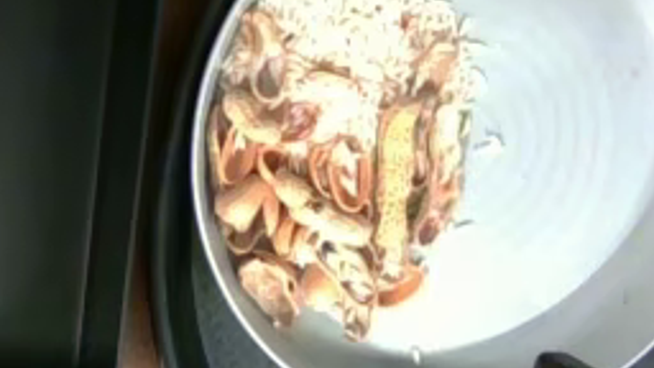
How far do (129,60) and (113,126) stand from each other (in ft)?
0.07

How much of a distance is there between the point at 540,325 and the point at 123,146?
16.2cm

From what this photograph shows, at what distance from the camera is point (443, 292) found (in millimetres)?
305

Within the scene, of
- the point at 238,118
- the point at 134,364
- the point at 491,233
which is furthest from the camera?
the point at 491,233

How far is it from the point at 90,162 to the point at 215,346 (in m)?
0.08

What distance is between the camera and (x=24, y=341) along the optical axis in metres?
0.27

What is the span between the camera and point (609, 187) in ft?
1.03

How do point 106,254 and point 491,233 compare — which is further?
point 491,233

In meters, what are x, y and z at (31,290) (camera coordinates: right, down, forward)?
(-0.097, 0.035, 0.264)

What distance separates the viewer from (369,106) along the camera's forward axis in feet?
0.90

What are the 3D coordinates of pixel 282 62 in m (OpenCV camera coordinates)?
(-0.015, -0.038, 0.262)

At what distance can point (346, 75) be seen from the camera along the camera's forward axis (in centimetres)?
27.0

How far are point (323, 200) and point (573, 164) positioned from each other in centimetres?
9.5

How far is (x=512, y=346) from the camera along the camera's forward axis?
1.038 ft

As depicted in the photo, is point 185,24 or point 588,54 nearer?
point 185,24

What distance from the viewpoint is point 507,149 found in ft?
0.98

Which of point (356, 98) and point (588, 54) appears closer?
point (356, 98)

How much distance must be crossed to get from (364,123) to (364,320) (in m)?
0.07

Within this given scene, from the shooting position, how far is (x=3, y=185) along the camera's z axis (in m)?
0.25

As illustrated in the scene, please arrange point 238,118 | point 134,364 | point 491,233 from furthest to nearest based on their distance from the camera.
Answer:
point 491,233 → point 134,364 → point 238,118

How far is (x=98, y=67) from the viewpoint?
0.26 metres

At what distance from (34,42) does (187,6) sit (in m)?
0.05

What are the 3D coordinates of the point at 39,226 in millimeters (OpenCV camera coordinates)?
(-93, 14, 260)
